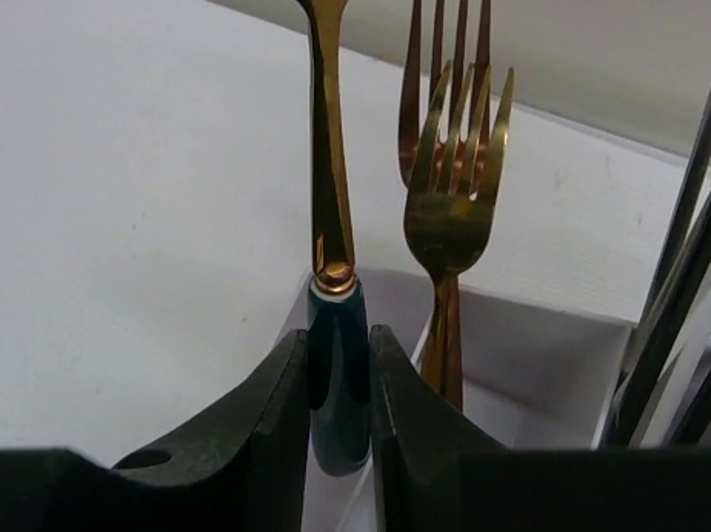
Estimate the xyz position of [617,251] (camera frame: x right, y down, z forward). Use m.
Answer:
(0.125, -0.007, 0.288)

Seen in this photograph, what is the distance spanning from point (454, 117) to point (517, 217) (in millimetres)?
148

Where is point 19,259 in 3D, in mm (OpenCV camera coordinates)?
(-165, -3, 298)

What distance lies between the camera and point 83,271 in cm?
29.5

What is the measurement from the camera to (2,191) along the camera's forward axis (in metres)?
0.313

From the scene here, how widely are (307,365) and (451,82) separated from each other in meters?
0.087

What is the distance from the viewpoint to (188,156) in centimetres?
31.7

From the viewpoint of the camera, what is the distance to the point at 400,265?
28.9cm

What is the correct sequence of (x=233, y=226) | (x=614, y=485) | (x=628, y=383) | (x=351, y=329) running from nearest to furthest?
1. (x=614, y=485)
2. (x=351, y=329)
3. (x=628, y=383)
4. (x=233, y=226)

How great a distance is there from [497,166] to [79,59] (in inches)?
11.21

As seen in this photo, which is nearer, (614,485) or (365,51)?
(614,485)

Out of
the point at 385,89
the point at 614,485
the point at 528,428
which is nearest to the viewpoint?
the point at 614,485

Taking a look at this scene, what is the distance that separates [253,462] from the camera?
7.2 cm

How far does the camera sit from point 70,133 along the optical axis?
0.326 m

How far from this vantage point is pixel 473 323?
20.1 cm

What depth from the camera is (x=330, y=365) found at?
0.129 metres

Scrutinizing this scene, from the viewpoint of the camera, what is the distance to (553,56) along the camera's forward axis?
30.3 centimetres

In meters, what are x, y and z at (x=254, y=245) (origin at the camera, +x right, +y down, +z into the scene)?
(-0.049, -0.010, 0.296)

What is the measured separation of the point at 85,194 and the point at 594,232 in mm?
255

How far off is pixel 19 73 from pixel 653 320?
35.2 centimetres

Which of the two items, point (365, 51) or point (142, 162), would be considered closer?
point (142, 162)

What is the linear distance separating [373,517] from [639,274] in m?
0.164

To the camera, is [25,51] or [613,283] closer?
[613,283]
